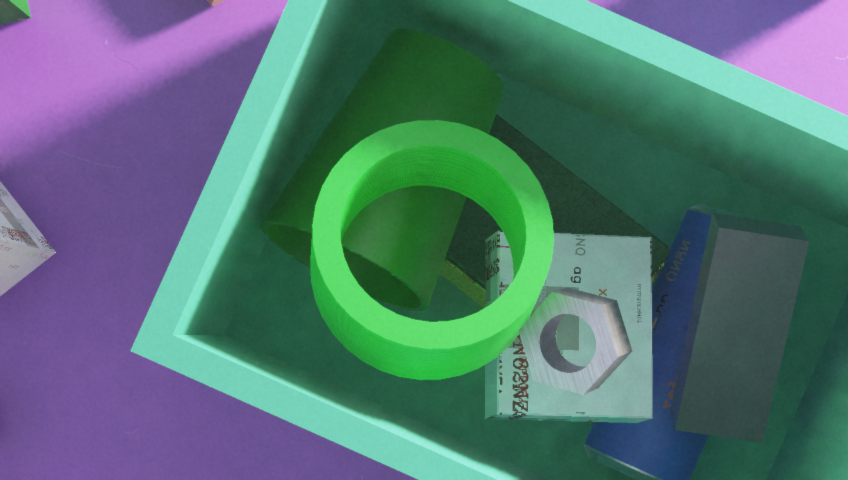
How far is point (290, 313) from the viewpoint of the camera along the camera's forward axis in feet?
3.428

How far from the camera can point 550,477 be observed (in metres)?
1.041

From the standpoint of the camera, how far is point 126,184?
105.1 centimetres

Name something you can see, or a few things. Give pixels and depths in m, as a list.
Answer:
- cup (399, 215): 0.910 m

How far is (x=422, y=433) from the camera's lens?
93.5 cm

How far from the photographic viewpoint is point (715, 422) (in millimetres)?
968

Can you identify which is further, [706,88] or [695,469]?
[695,469]

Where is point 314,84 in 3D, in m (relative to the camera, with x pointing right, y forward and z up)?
(-0.049, 0.944, 0.070)

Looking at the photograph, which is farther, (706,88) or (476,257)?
(476,257)

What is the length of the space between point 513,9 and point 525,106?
0.666ft

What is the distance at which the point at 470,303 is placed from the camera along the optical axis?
3.429 ft

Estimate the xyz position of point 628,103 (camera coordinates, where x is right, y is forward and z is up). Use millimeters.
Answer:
(94, 961, 62)

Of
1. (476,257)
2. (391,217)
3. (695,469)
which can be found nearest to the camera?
(391,217)

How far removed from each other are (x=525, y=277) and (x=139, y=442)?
28.0 cm

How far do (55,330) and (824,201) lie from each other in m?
0.382

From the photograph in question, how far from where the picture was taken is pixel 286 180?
1.012m

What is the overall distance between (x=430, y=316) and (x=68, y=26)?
23.3cm

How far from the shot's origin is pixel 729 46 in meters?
1.054
